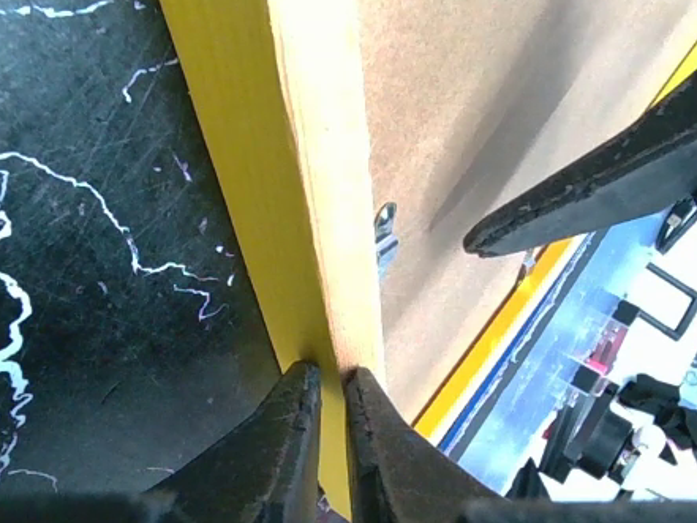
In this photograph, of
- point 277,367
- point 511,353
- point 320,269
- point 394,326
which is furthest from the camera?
point 511,353

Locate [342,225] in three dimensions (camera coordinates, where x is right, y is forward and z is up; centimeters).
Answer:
(-0.1, 11.0, 0.6)

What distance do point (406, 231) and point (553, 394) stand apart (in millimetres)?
649

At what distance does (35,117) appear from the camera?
7.9 cm

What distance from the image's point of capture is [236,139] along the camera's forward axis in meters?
0.097

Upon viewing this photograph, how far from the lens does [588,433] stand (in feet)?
3.516

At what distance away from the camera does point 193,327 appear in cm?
12.4

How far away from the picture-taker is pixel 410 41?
122 millimetres

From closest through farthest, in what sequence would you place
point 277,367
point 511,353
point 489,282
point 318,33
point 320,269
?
point 318,33 → point 320,269 → point 277,367 → point 489,282 → point 511,353

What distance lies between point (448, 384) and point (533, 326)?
16.6 cm

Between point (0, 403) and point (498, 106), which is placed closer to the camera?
point (0, 403)

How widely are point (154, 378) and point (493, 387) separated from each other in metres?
0.295

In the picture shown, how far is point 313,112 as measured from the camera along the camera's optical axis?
0.091 m

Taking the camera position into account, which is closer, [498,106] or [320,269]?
[320,269]

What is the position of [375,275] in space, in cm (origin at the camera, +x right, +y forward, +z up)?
(0.5, 12.9, -0.3)

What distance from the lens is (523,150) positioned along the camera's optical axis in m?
0.207

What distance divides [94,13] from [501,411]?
43.0 centimetres

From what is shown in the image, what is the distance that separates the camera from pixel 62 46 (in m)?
0.078

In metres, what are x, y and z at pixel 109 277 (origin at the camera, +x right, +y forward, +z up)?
(-0.035, 0.100, -0.002)

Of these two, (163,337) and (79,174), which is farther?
(163,337)

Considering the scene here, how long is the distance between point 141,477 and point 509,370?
306mm

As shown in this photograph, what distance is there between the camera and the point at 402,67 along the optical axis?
12.4cm

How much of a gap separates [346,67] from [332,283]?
39 millimetres
